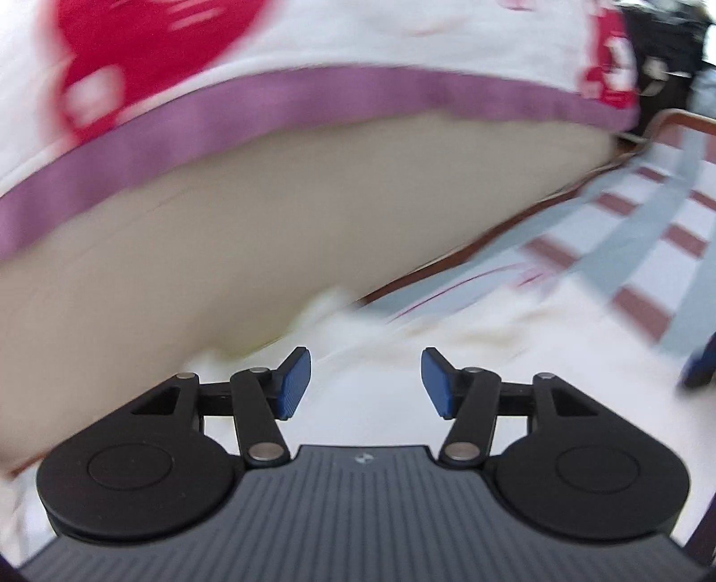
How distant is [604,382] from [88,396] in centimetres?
51.9

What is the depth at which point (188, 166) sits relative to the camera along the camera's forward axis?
0.676 feet

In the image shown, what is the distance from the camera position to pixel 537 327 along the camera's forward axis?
0.781 ft

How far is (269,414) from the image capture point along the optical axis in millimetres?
78

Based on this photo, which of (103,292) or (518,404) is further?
(103,292)

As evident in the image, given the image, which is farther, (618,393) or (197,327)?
(197,327)

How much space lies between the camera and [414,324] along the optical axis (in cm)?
27.3

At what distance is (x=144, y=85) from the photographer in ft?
0.526

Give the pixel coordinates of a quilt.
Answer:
(313, 35)

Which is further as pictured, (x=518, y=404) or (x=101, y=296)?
(x=101, y=296)

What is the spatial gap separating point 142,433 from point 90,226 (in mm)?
240

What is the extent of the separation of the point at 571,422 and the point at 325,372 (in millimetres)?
206

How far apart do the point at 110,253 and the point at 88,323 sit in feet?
0.301

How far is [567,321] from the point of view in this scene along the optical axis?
0.234m

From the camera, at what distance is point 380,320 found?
0.938ft

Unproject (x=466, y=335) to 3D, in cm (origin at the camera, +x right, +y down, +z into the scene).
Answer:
(8.1, 2.8, 25.1)

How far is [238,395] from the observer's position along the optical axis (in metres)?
0.088

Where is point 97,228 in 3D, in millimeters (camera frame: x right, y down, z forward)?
(-219, -57, 203)
